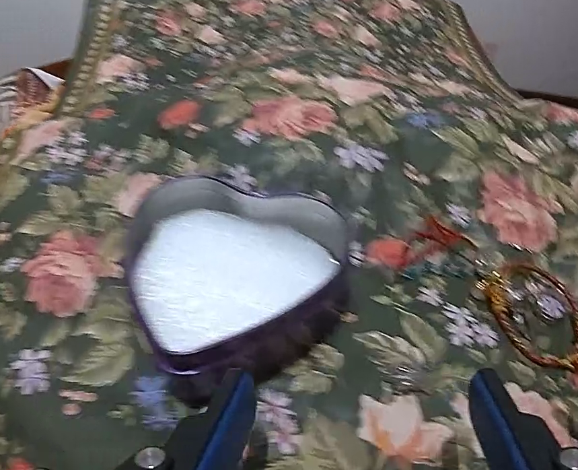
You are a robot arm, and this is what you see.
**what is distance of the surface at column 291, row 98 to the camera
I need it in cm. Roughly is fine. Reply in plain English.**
Relative to the camera, the surface at column 291, row 98 sits at a depth of 29 cm.

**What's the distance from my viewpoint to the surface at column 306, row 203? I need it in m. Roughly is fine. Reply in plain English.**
The surface at column 306, row 203 has a depth from the camera of 0.19 m.

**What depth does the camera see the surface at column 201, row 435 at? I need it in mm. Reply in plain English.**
The camera is separated from the surface at column 201, row 435 by 86 mm.

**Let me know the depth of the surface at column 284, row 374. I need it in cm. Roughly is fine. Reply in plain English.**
In camera coordinates, the surface at column 284, row 374 has a depth of 16 cm.

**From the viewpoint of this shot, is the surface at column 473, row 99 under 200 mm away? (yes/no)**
no

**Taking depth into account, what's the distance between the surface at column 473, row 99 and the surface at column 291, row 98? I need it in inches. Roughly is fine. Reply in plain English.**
A straight line from the surface at column 473, row 99 to the surface at column 291, row 98 would be 7 in long.

